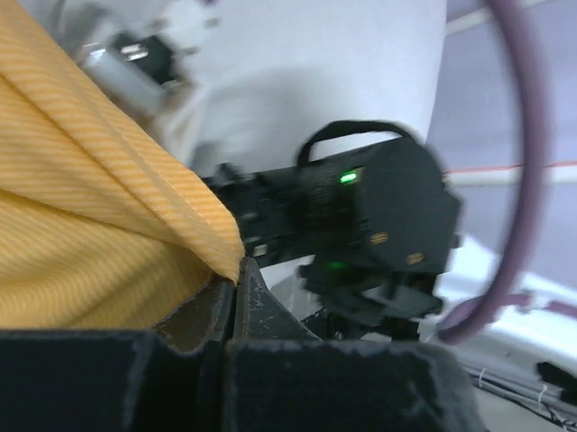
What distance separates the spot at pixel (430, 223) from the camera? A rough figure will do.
It's roughly 17 centimeters from the lens.
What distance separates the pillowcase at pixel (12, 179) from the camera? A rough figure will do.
It's roughly 11 centimeters from the lens.
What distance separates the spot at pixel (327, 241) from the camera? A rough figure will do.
It's roughly 18 centimeters from the lens.
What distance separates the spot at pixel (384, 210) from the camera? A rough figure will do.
It's roughly 16 centimeters from the lens.
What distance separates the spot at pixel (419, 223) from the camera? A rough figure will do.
It's roughly 17 centimeters from the lens.
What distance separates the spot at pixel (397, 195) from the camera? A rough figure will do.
It's roughly 17 centimeters from the lens.
